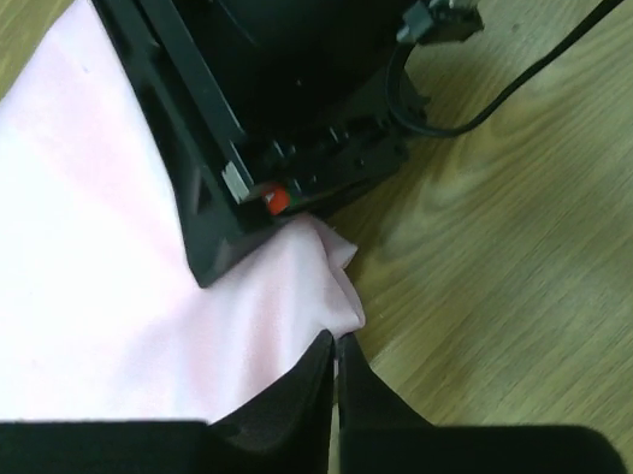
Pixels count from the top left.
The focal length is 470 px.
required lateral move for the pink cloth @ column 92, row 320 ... left
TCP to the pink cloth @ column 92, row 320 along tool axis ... 1.5 inches
